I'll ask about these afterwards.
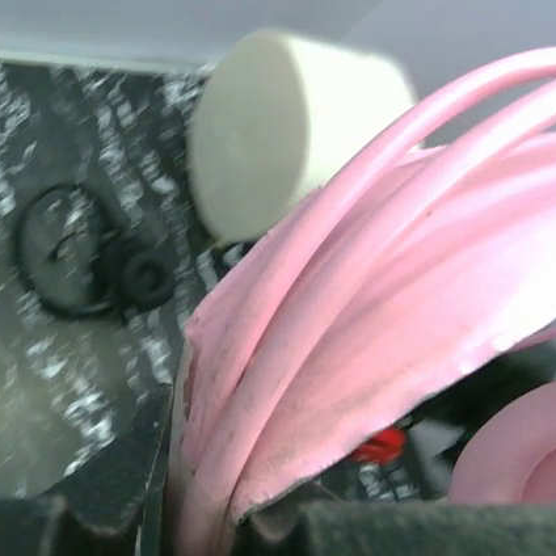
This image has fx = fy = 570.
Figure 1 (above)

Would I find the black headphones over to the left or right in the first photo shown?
left
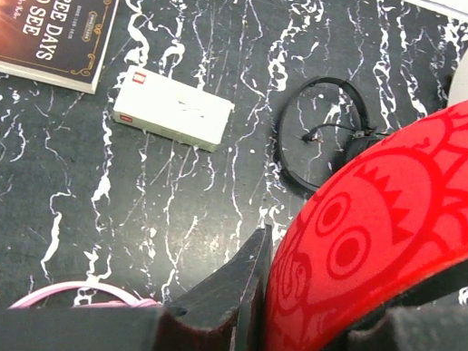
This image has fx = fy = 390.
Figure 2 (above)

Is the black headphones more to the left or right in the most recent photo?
right
